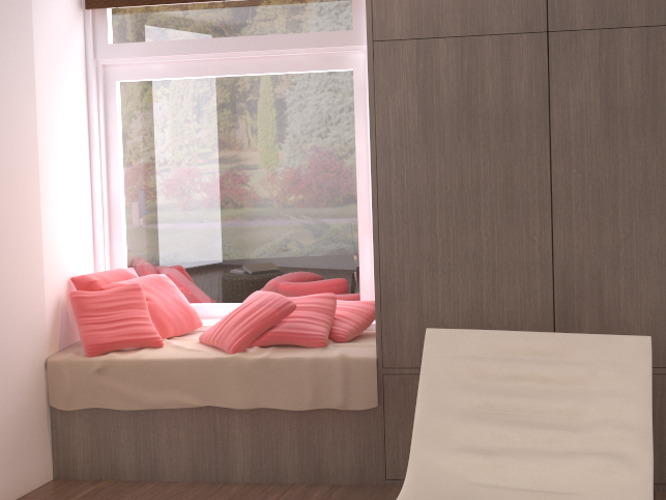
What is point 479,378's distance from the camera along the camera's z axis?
2962 millimetres

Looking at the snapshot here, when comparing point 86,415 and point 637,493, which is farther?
point 86,415

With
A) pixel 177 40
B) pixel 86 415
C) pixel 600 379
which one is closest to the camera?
pixel 600 379

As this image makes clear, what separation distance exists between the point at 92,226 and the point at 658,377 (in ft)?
8.65

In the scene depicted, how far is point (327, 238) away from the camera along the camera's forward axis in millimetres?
4469

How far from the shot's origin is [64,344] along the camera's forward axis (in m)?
4.10

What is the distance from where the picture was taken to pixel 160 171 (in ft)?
14.8

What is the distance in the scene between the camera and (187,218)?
4530 mm

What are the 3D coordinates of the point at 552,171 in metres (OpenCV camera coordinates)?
(0.86, -0.31, 3.63)

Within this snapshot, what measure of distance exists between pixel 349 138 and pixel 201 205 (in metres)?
0.80

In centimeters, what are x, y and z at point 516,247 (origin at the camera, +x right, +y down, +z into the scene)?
(72, -1, 367)

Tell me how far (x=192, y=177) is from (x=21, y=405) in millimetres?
1379

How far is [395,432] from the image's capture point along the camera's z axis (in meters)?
3.79

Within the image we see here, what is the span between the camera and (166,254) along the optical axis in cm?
456

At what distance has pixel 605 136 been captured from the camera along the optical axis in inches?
141

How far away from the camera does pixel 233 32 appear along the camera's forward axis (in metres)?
4.36

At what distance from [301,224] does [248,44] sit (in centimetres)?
91

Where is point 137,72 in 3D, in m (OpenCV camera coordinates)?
(-0.97, -0.88, 4.47)

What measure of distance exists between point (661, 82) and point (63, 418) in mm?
2797

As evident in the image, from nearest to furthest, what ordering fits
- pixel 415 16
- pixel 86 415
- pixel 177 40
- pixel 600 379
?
pixel 600 379 < pixel 415 16 < pixel 86 415 < pixel 177 40

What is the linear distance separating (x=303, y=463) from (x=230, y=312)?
742mm

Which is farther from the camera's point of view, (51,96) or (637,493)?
(51,96)

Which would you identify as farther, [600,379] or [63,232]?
[63,232]
